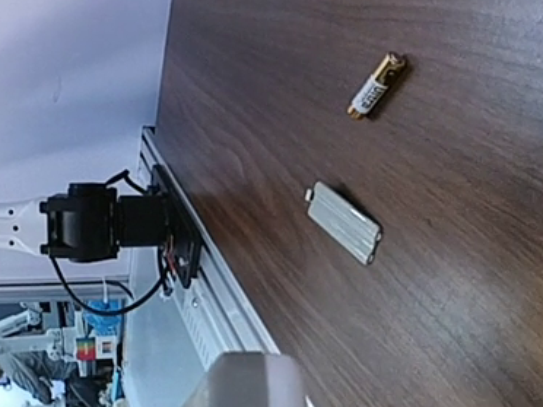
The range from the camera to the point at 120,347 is 97 centimeters.
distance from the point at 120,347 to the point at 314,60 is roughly 85 centimeters
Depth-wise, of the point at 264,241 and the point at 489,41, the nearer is the point at 489,41.
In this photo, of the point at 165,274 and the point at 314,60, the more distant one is the point at 165,274.
